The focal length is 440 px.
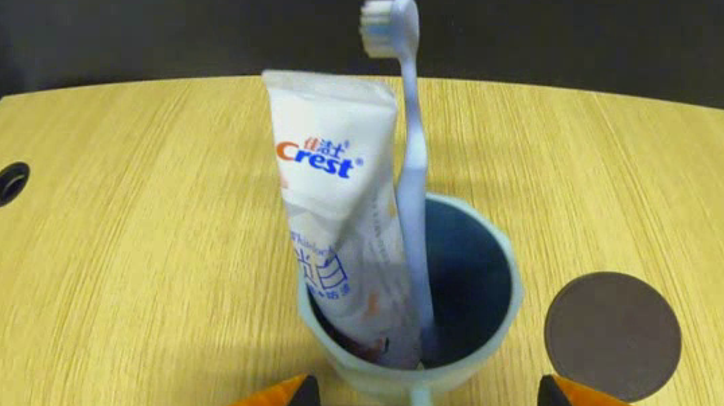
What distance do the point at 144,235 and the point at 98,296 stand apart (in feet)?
0.214

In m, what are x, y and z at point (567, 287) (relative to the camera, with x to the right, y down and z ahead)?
(0.137, 0.066, 0.262)

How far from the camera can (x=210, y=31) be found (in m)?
0.334

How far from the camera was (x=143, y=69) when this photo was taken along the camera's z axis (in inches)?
14.69

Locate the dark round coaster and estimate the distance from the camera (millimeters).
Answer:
(612, 335), 237 millimeters

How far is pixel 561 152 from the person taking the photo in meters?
0.335

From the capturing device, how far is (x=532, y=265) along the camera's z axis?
0.275m

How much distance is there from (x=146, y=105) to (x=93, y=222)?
15.2 cm

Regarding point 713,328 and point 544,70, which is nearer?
point 713,328

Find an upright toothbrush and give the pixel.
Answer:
(409, 160)

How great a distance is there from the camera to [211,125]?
1.207 feet

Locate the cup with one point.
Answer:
[474,304]

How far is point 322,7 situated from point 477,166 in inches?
7.57

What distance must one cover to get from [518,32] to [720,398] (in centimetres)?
36.9

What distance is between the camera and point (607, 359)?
0.228 m

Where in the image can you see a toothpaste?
[339, 207]

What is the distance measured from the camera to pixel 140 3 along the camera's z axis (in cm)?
29.9

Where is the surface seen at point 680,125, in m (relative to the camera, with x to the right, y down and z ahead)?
(0.329, -0.093, 0.353)

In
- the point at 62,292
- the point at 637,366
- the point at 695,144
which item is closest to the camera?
the point at 637,366

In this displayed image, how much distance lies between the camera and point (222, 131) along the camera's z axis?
14.31 inches

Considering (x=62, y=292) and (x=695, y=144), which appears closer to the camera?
(x=62, y=292)
